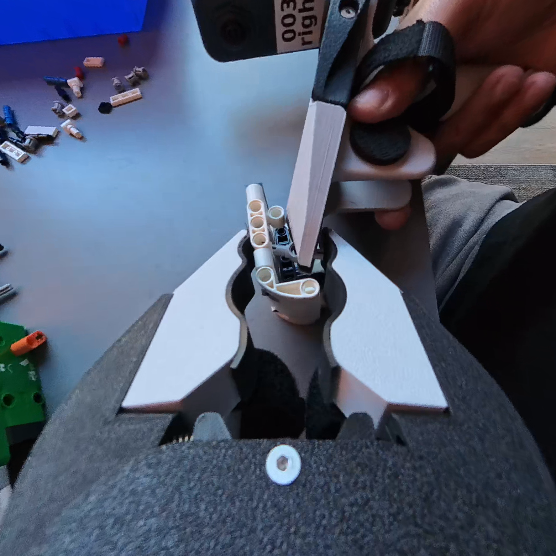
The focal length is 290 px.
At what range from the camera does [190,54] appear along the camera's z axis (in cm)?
24.2

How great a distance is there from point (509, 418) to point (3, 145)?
1.083 feet

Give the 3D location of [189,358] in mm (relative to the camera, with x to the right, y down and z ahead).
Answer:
(-22, 20, 75)

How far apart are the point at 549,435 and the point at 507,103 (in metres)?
0.163

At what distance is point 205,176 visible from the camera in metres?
0.199

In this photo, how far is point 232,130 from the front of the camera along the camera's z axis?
0.210m

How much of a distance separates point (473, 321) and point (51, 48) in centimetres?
43.0

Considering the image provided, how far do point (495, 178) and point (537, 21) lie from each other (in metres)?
1.096

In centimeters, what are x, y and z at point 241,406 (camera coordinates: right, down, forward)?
(-1.8, 6.4, 14.8)

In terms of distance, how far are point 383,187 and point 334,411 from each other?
117mm

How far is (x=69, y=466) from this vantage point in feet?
0.184

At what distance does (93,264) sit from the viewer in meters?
0.185

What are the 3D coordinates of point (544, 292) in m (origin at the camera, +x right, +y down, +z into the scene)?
(0.152, 0.008, 0.158)

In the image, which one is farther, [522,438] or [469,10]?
[469,10]

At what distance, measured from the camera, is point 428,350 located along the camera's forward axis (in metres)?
0.075

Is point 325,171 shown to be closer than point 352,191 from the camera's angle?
Yes

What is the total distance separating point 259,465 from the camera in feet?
0.168

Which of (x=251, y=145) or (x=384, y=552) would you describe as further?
(x=251, y=145)

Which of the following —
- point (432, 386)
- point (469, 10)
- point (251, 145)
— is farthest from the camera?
point (251, 145)

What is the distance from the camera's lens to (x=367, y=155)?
11.6 cm

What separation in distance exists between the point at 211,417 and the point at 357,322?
1.81 inches

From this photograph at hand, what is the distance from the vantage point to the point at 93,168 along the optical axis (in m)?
0.211

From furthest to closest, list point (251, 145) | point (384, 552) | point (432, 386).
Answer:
point (251, 145), point (432, 386), point (384, 552)
